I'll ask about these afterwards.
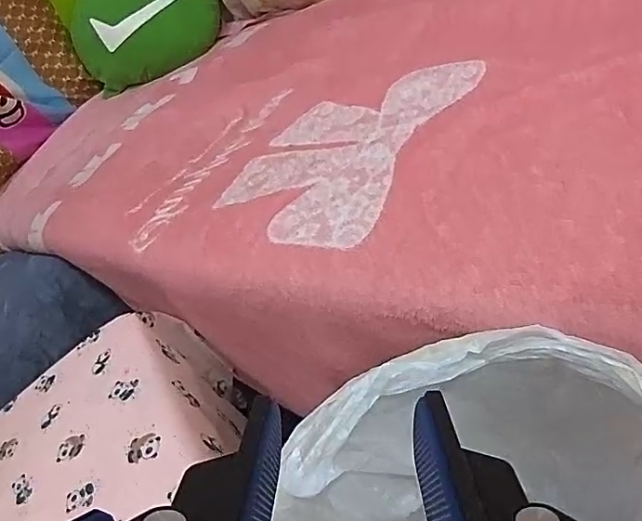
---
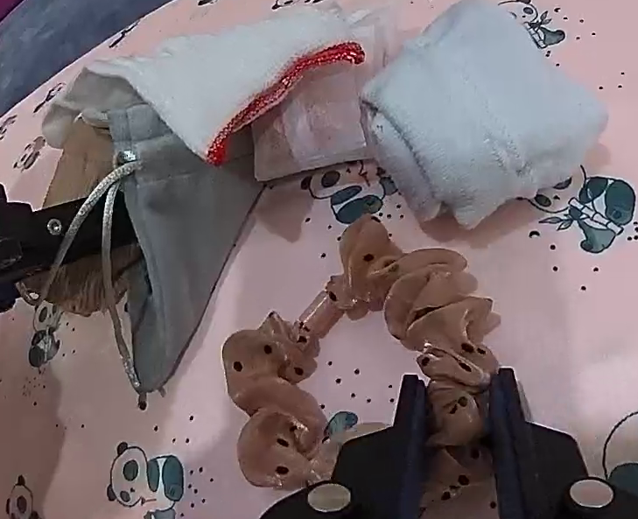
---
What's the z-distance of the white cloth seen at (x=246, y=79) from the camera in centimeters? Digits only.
14.0

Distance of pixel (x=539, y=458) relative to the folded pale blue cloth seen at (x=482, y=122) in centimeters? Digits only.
7.5

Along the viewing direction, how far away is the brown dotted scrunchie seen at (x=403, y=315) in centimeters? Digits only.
13.3

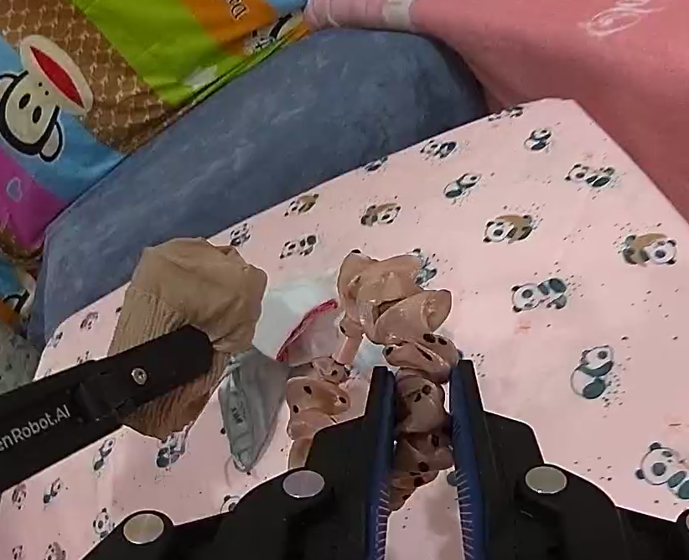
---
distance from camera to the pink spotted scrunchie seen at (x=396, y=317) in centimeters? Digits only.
13.5

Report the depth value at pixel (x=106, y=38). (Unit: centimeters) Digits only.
77.2

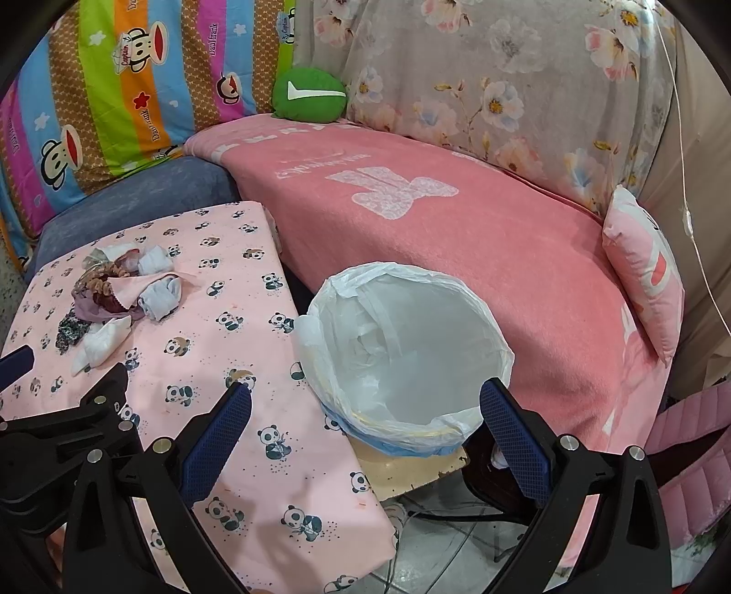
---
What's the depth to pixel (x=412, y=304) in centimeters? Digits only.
42.9

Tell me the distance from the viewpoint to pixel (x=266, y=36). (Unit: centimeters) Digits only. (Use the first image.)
98.7

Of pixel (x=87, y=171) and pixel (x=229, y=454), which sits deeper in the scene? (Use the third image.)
pixel (x=87, y=171)

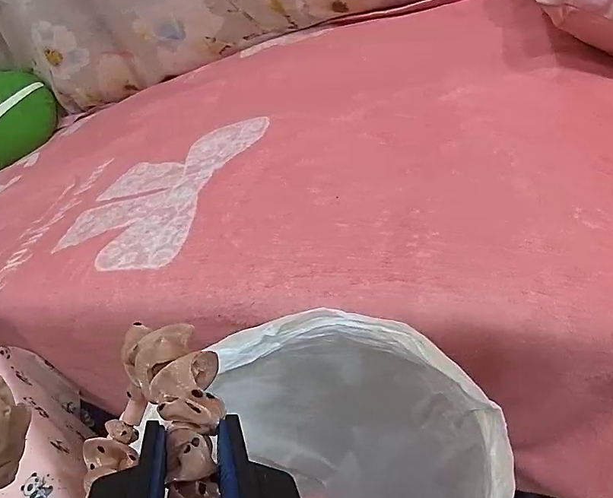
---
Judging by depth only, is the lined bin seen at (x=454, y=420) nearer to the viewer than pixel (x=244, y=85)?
yep

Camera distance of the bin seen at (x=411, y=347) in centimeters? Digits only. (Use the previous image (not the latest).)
49.1

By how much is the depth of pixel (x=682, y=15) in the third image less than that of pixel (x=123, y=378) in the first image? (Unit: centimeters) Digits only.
16.9

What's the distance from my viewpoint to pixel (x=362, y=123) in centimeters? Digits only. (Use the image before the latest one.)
107.8

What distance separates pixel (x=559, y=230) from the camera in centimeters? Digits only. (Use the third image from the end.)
32.2

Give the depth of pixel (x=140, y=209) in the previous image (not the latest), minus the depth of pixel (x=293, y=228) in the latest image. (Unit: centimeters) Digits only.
18.0

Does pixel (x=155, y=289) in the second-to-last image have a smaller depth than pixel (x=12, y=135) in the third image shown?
yep

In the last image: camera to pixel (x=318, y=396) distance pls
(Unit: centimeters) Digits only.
34.4

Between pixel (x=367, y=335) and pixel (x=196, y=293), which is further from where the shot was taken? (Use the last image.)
pixel (x=196, y=293)

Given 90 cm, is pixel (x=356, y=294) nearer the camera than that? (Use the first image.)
yep

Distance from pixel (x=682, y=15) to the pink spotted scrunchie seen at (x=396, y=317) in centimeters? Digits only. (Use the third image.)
42.7

